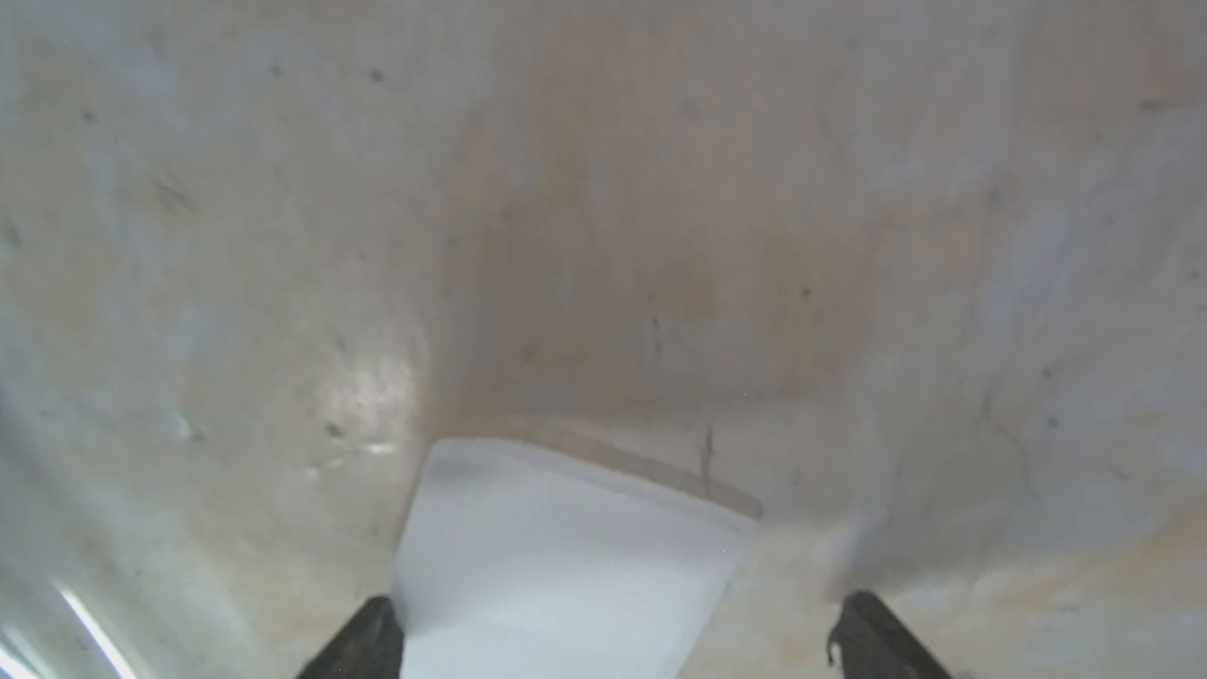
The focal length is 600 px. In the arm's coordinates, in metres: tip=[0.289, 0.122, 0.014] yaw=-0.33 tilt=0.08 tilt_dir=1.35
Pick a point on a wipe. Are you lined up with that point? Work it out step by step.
Wipe: at (556, 587)
Spot straight below the gripper: (628, 589)
Gap right in the image: about -0.012 m
Gap up in the image: about 0.000 m
Image right, in the arm's axes = (cos(yaw), sin(yaw)) = (cos(-0.33), sin(-0.33)) = (0.946, -0.324)
Image up, in the arm's axes = (-sin(yaw), cos(yaw)) = (0.324, 0.946)
Move = gap right * image right + gap up * image up = -0.012 * (0.946, -0.324) + 0.000 * (0.324, 0.946) = (-0.011, 0.004) m
Goal = tip + move = (0.289, 0.122) + (-0.011, 0.004) = (0.278, 0.126) m
Distance to move = sqrt((-0.011)^2 + 0.004^2) = 0.012 m
Lined up (within 0.02 m)? 0.012 < 0.02, so yes
